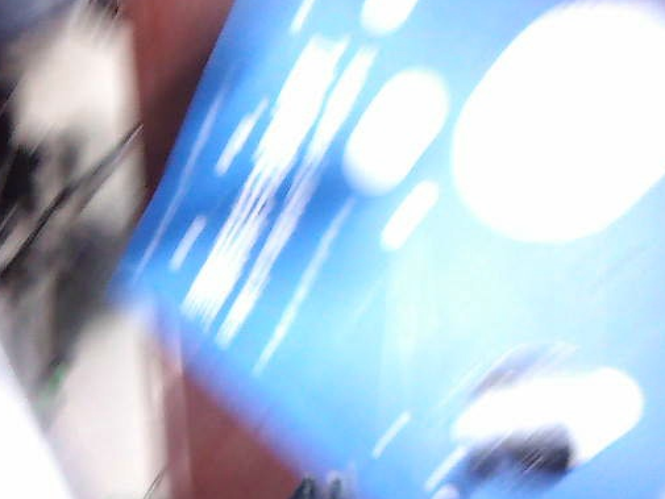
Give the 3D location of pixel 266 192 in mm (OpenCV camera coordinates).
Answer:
(-27, -24, 252)

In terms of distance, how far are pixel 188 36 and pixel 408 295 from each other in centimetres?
19.0

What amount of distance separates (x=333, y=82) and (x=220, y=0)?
9.5 cm

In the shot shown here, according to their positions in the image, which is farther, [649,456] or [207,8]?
[207,8]

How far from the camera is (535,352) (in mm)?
170

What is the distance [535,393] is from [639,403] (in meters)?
0.027

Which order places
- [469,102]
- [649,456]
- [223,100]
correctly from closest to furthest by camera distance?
[649,456], [469,102], [223,100]

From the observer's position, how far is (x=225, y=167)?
0.885ft

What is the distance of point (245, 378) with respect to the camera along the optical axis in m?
0.236

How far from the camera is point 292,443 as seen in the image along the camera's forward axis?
21.5cm

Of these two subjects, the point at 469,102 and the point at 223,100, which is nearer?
the point at 469,102

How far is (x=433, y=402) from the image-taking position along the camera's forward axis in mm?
186

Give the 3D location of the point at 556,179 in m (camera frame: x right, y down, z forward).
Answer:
(0.068, -0.021, 0.178)

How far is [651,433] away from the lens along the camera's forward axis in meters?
0.148

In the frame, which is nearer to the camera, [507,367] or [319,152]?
[507,367]

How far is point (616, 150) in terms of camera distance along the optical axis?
0.170 meters

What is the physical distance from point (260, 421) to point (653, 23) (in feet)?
0.613

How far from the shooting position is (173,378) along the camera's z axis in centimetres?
26.0

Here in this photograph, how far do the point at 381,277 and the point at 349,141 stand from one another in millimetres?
57

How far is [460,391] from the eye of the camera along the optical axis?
18.1cm

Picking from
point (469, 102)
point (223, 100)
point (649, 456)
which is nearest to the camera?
point (649, 456)

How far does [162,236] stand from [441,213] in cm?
14.4

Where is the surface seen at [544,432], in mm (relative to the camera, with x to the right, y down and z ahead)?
(59, 51, 164)
